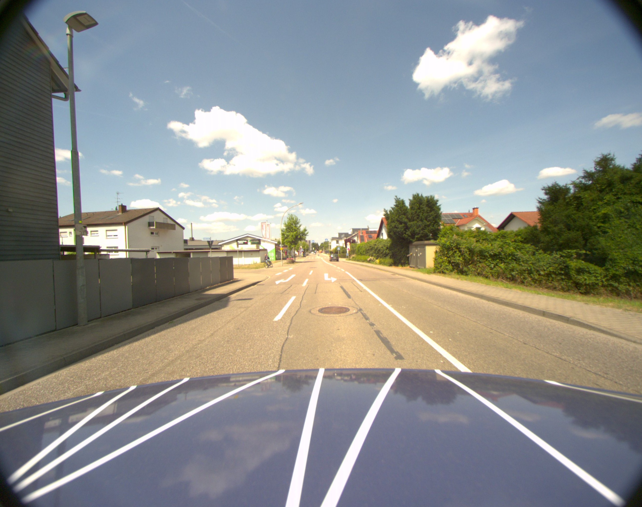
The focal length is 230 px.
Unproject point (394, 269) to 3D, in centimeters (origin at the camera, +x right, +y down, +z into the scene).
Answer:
(623, 116, 1932)

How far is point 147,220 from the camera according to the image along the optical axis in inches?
1554

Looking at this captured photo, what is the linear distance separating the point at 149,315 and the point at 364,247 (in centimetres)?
3261

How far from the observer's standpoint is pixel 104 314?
558 cm

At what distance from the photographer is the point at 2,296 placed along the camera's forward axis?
12.5 ft

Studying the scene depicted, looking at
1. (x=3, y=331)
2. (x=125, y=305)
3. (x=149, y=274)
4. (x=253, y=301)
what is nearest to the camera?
(x=3, y=331)

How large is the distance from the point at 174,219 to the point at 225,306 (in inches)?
1814

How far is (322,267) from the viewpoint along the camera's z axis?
25.3 metres

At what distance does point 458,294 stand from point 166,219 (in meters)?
50.0

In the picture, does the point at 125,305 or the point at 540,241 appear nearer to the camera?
the point at 125,305

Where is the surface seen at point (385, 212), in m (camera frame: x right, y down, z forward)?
(6.00, -4.13, 21.27)

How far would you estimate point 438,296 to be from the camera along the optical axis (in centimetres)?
850

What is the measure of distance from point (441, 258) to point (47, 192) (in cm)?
1711

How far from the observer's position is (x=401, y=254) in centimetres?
2107

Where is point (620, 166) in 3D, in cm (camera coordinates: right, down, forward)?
(2060, -620, 1558)

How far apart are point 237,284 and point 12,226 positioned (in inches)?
311

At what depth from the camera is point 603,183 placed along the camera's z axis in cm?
1274

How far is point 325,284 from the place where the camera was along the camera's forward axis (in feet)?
40.2

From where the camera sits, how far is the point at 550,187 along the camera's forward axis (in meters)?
15.2

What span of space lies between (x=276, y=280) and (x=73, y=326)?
410 inches

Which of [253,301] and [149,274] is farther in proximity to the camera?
[253,301]

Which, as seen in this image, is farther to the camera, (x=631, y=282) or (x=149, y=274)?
(x=631, y=282)

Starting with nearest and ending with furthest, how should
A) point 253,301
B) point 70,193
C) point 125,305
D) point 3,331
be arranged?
point 3,331 < point 70,193 < point 125,305 < point 253,301
